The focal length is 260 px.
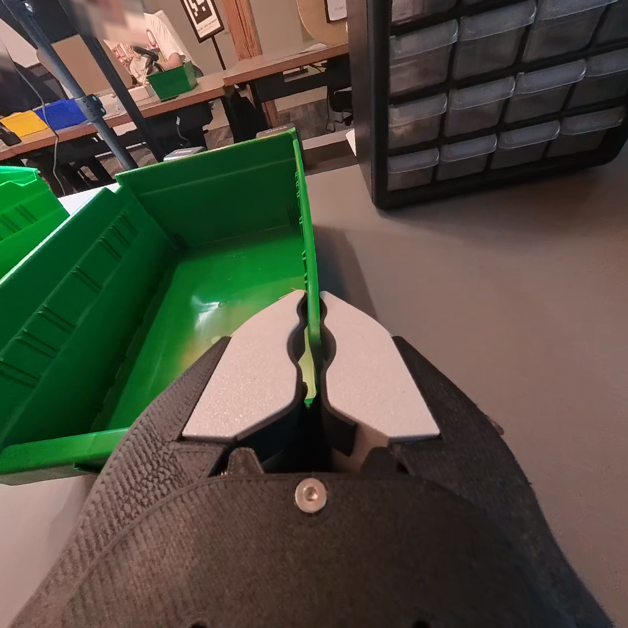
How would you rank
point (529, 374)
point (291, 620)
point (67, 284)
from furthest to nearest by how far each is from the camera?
point (67, 284), point (529, 374), point (291, 620)

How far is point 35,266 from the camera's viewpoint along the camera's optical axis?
19.7 centimetres

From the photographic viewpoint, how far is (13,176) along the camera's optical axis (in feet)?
1.41

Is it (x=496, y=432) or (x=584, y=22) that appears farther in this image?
(x=584, y=22)

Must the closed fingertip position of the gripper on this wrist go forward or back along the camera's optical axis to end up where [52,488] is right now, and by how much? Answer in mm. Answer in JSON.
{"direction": "forward", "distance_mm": 43}

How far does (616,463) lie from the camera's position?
0.14 meters

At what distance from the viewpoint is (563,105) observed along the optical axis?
261 mm

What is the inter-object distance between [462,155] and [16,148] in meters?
2.24

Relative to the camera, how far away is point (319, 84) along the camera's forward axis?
1.44 m

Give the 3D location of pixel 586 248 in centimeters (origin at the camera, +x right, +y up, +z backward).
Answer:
(24.0, 5.8, -23.2)

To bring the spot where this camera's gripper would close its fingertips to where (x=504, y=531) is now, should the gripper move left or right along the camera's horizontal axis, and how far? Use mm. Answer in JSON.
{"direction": "right", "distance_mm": 35}

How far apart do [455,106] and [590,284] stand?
7.78 inches

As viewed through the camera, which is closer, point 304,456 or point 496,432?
point 496,432

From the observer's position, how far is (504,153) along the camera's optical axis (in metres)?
0.29

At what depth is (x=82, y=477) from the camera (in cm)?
18.8

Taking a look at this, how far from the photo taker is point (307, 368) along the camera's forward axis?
8.17 inches

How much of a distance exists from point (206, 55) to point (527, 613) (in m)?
3.72

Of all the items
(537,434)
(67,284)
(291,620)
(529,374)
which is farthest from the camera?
(67,284)

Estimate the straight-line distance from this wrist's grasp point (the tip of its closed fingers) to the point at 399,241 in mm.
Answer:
187

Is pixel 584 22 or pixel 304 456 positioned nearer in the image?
pixel 304 456

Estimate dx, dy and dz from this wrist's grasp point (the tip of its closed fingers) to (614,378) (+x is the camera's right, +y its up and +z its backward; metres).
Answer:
(0.186, -0.050, -0.019)

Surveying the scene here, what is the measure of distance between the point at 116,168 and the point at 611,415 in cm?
330.6

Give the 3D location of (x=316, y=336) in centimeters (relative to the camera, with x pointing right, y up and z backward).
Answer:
(0.1, -0.9, -11.0)

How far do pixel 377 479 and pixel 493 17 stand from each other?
33.9 centimetres

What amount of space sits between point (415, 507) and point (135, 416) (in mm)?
232

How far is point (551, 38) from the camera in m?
0.23

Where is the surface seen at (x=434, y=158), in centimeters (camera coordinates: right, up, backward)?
(13.1, 16.8, -28.5)
